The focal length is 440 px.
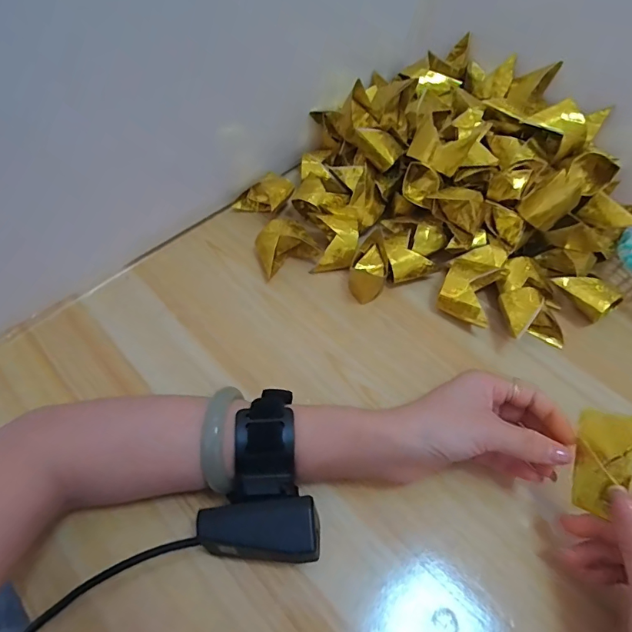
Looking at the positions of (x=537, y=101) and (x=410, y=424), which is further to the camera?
(x=537, y=101)

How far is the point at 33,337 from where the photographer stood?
1.198ft

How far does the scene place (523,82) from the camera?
0.454 metres

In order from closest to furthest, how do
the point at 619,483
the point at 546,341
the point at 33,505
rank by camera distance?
the point at 33,505, the point at 619,483, the point at 546,341

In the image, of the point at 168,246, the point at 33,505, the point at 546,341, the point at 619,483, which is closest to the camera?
the point at 33,505

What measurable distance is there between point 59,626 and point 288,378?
0.206m

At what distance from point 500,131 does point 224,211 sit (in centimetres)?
29.5

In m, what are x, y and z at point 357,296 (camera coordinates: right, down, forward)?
(0.037, -0.018, 0.391)

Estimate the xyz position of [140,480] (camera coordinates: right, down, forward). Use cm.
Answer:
(-10.4, 9.8, 26.0)

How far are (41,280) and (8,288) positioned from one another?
1.68 inches

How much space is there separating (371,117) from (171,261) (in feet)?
0.809

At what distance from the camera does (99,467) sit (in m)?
0.241

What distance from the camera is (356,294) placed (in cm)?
39.0

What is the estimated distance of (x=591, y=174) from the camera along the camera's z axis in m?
0.420

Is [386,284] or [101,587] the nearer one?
[101,587]

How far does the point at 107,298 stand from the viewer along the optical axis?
385 millimetres

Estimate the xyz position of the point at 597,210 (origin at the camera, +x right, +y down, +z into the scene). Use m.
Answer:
(0.264, -0.099, 0.412)

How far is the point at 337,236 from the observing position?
0.402 m

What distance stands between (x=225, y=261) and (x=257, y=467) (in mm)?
220

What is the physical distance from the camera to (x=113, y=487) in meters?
0.250

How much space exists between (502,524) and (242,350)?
23.0 centimetres

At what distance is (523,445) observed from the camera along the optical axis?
0.852 feet

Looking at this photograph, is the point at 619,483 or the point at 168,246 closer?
the point at 619,483
